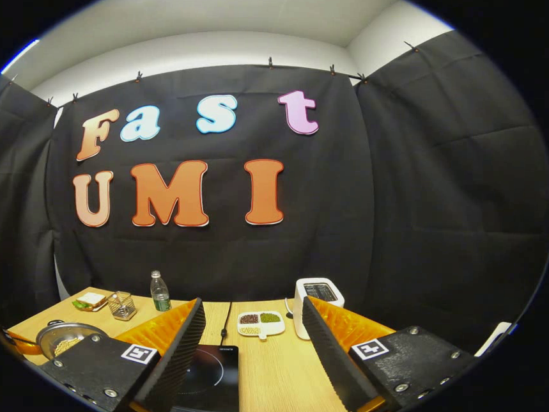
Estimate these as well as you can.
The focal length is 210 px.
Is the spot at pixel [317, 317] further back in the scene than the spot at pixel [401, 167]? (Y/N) N
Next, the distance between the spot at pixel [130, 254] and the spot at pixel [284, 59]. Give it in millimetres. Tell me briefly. Roughly 1465 millimeters.
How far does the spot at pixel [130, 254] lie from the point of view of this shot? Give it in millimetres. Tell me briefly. Approximately 732 millimeters.
